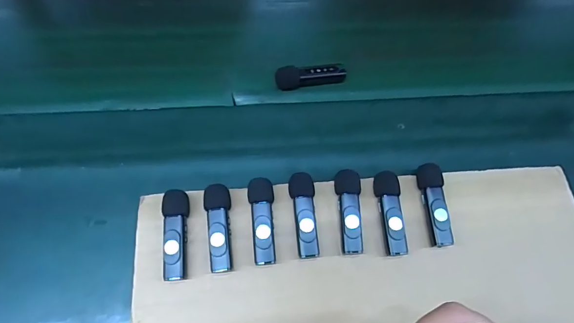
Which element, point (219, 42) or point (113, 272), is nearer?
point (113, 272)

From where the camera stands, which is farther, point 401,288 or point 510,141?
point 510,141

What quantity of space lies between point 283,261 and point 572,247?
0.729 feet

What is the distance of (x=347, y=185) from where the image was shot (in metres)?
0.28

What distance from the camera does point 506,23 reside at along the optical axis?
1.74 m

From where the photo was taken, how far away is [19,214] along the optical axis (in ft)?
0.93

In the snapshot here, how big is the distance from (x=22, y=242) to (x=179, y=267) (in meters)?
0.12

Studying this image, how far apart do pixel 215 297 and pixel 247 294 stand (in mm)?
23

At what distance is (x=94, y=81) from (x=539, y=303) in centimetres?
77.6

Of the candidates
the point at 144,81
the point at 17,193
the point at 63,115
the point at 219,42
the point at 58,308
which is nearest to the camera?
the point at 58,308

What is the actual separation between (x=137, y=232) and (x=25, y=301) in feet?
0.28

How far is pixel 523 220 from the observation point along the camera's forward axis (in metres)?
0.29

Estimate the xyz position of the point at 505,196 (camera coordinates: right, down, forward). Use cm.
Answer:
(17.8, 2.9, 30.0)

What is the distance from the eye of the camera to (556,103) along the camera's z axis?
0.34 metres

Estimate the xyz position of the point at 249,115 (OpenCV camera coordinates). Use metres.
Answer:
(-0.034, -0.042, 0.337)

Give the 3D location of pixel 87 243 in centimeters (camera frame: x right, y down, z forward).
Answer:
(-14.9, 6.2, 27.6)

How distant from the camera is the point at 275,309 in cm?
26.2

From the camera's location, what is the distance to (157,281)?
0.27 metres

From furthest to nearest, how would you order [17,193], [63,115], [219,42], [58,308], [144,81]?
[219,42], [144,81], [63,115], [17,193], [58,308]

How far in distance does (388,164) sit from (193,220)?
169 millimetres

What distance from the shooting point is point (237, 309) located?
0.26 meters

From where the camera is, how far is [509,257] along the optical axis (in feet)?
0.92
